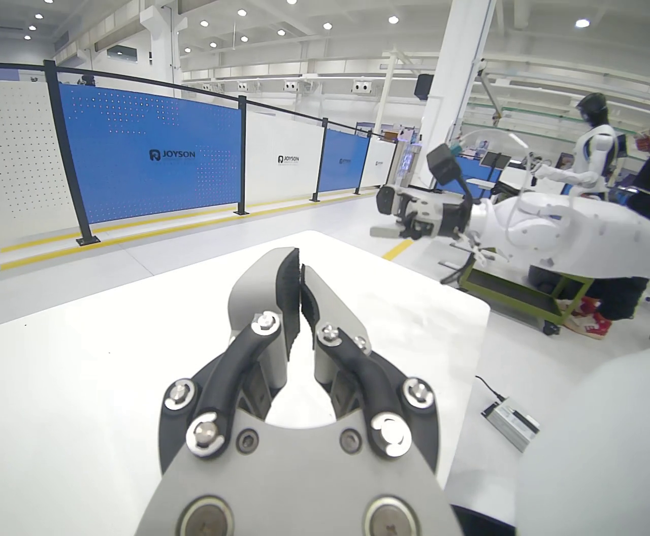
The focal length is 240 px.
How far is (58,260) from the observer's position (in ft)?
4.863

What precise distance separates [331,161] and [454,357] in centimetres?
388.5

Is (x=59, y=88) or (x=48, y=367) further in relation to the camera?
(x=59, y=88)

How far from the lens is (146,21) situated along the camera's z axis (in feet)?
13.964

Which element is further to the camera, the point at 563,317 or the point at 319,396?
the point at 563,317

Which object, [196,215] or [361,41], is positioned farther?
[361,41]

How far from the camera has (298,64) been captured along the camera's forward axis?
5.696m

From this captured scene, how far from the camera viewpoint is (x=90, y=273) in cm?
143.4

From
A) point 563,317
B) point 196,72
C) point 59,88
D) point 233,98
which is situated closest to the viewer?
point 59,88

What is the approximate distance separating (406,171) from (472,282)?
14.982 feet

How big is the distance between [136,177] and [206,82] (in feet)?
18.845

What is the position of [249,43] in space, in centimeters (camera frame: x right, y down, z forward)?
(-142.4, -560.6, 566.1)

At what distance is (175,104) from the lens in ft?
6.133

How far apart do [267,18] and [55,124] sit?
6.061 metres

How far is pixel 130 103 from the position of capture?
1.639 metres

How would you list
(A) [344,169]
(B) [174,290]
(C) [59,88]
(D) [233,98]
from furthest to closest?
(A) [344,169] → (D) [233,98] → (C) [59,88] → (B) [174,290]

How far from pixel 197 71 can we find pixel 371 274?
7.784 m

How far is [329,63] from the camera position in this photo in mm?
5645

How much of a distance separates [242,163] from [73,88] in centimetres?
144.5

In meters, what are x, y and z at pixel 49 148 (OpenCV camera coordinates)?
(-1.643, -0.779, 1.392)

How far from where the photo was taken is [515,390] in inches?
45.29

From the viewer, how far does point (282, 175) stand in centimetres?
313.5

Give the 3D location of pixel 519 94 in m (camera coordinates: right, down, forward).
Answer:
(4.465, -3.718, 4.673)
